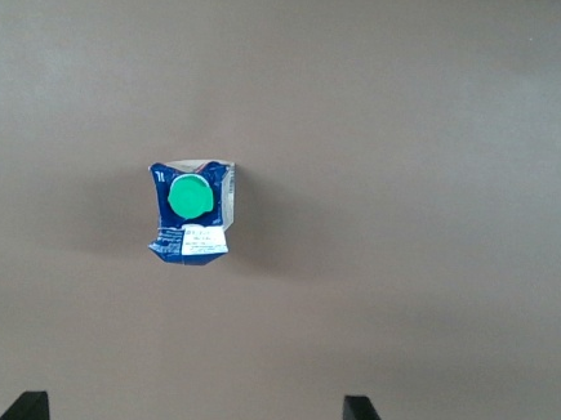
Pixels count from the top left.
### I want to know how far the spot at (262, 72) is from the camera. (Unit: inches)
around 22.2 inches

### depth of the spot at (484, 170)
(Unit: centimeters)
around 59.0 centimeters

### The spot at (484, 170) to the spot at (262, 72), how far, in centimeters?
around 27.5 centimeters

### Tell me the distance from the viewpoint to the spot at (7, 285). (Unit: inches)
around 22.3 inches

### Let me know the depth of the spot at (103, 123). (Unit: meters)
around 0.556 meters

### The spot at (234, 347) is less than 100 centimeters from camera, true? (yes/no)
yes

